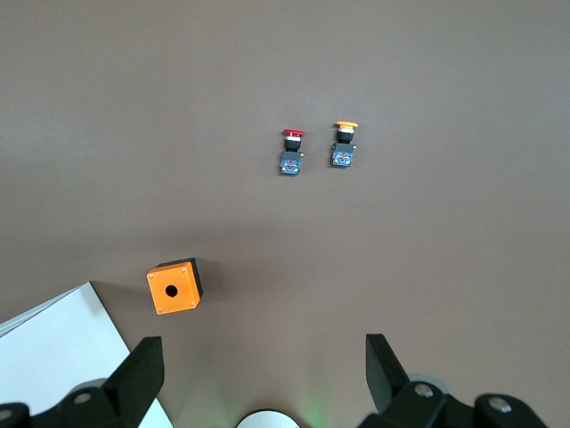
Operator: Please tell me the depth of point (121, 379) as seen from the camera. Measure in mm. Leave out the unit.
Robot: 115
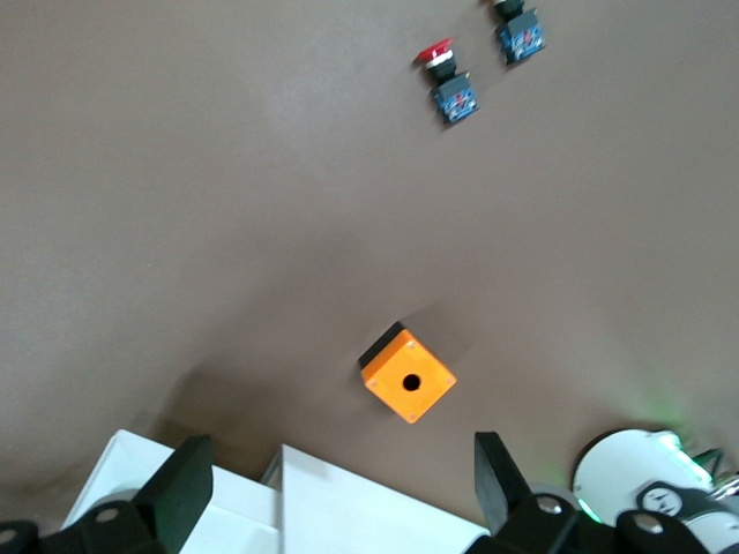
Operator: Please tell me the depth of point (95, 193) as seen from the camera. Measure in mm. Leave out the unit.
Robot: 449
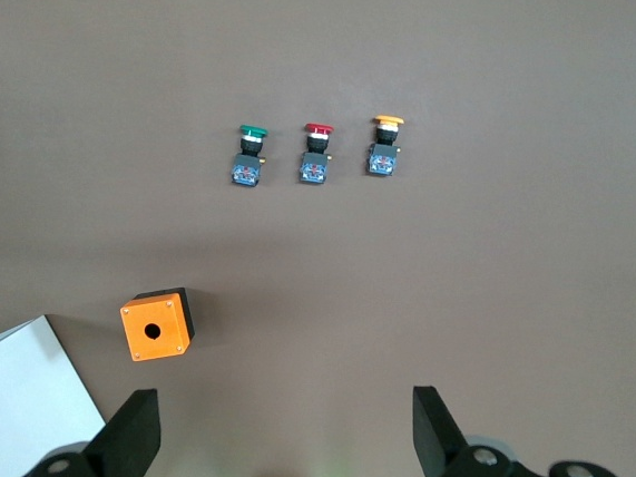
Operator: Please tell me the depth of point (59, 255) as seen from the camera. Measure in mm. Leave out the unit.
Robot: 610
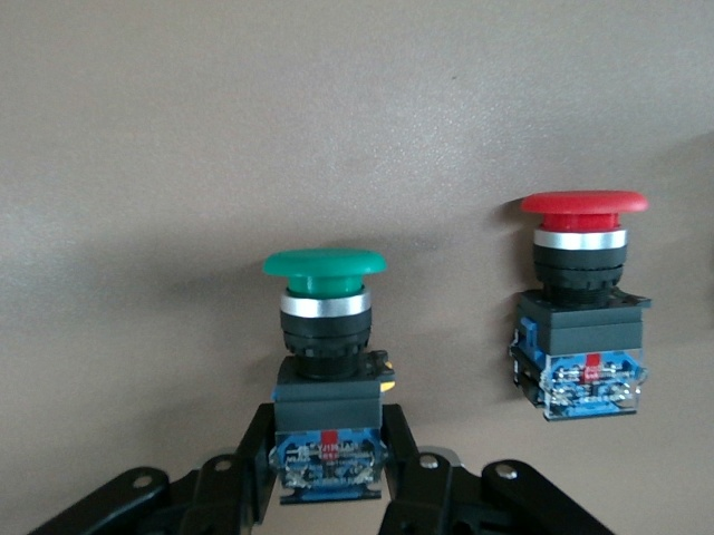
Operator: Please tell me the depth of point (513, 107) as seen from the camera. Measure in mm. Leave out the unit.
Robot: 156
